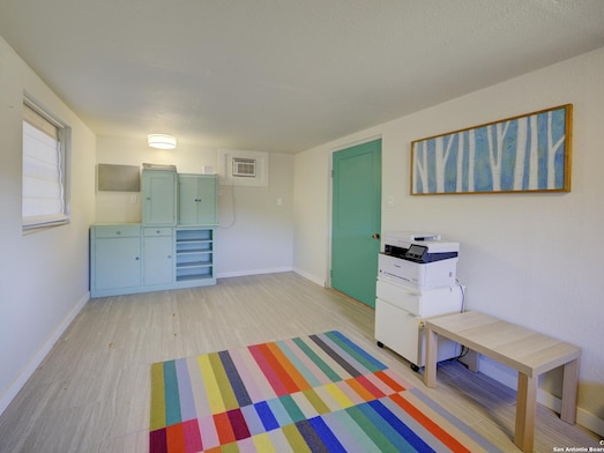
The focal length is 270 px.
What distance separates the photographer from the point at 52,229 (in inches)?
86.0

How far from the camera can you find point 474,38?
160 cm

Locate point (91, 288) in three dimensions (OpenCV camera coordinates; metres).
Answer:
(-2.72, 0.79, 3.25)

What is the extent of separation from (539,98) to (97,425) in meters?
3.37

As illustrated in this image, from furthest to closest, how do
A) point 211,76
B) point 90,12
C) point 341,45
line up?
point 211,76 > point 341,45 > point 90,12

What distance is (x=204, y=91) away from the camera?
220 centimetres

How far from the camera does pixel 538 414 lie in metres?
1.86

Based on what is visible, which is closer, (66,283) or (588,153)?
(588,153)

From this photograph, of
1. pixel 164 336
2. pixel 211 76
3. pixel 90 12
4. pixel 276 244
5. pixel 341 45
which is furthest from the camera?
pixel 276 244

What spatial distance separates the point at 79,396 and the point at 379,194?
3194mm

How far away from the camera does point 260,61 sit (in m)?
1.77

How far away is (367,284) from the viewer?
347 cm

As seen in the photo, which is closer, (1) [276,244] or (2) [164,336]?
(2) [164,336]

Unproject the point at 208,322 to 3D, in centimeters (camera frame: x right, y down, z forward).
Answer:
(-100, 101, 278)

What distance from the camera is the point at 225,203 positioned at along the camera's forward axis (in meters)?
4.52

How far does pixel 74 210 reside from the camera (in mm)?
2714

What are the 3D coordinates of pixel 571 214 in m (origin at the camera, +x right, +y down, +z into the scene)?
(1.62, -0.07, 1.86)

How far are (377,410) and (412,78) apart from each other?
7.35ft

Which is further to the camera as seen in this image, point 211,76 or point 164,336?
point 164,336

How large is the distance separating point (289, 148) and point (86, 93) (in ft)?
9.41

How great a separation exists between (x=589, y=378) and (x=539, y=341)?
0.93 ft

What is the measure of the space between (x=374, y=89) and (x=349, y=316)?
230cm

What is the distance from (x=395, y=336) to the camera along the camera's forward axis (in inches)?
92.0
